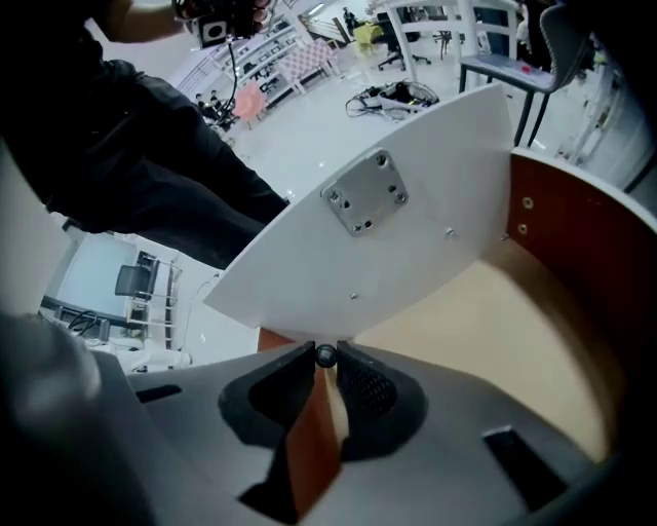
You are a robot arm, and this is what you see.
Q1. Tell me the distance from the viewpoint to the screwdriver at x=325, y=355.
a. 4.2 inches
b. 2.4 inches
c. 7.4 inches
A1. a

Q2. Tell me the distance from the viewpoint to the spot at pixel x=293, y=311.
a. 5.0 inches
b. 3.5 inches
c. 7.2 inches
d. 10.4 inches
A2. a

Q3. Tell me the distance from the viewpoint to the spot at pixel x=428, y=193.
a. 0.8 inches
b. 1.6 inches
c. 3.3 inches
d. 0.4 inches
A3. c

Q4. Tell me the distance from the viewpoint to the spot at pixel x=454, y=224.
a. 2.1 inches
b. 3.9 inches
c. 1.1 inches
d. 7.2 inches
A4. b

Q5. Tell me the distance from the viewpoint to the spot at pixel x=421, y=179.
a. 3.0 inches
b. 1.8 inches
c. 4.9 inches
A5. a

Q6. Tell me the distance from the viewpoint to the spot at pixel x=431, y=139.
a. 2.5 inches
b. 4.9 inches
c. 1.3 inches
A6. a

